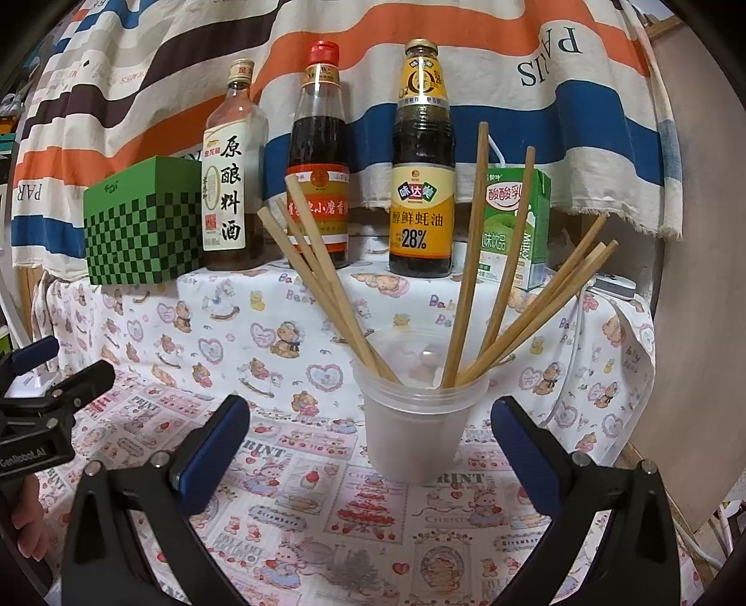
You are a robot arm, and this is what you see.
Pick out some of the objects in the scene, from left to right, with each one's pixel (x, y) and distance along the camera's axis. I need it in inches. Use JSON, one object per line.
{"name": "cooking wine bottle", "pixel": [236, 134], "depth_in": 8.7}
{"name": "wooden chopstick", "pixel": [311, 259], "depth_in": 6.8}
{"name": "soy sauce bottle", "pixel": [318, 156], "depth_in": 9.1}
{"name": "wooden chopstick", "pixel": [324, 298], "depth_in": 6.7}
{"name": "clear plastic cup", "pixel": [415, 428], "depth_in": 6.7}
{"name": "soy sauce bottle", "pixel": [422, 211], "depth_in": 8.7}
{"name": "wooden chopstick", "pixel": [464, 303], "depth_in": 5.3}
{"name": "green milk carton", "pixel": [504, 188], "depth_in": 8.4}
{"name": "wooden chopstick", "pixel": [506, 283], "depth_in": 5.5}
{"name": "wooden chopstick", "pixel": [521, 329], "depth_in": 5.3}

